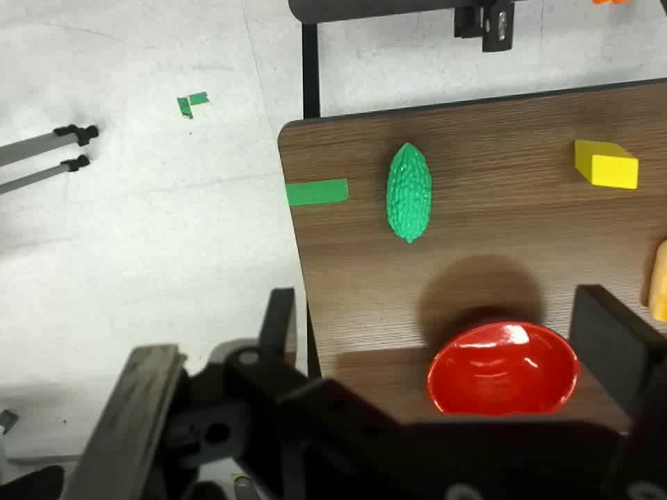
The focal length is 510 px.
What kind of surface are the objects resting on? They are on a brown wood-grain tabletop with rounded corners.
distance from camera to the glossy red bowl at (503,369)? 60.7 cm
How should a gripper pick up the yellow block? Close the jaws gently on two opposite flat sides and lift it straight up.
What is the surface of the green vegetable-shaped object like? Bumpy, with lengthwise ridges
